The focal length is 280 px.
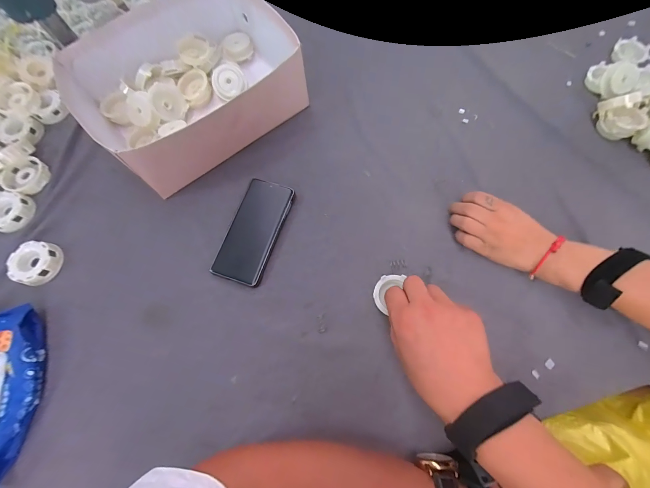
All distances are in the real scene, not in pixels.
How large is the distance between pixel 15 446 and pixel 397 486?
0.439 meters

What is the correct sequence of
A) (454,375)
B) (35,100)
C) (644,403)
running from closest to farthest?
(454,375) < (644,403) < (35,100)

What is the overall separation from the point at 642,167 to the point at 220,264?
0.649m

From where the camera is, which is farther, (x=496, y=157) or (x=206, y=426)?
(x=496, y=157)

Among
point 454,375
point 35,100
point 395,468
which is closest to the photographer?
point 454,375

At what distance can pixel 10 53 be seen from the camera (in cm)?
53.3

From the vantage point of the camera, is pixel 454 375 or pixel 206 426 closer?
pixel 454 375

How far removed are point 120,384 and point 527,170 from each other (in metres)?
0.652

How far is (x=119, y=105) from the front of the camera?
1.524 ft

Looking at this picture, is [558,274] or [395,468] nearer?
[395,468]

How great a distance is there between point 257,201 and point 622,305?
44.9 centimetres

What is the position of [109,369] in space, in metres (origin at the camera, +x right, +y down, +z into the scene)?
(-0.276, 0.161, 0.359)

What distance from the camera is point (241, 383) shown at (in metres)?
0.352

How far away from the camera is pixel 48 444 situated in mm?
332

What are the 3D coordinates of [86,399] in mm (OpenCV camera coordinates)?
(-296, 193, 348)

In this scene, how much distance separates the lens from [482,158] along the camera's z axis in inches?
17.93

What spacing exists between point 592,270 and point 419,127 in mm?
311

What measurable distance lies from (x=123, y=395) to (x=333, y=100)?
53.1 centimetres

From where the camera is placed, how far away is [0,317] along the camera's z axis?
0.366m

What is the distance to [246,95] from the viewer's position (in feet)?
1.256

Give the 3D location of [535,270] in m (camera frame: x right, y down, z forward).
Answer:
(0.261, 0.033, 0.348)

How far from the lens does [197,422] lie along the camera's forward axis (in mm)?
339

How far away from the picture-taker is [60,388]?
13.99 inches
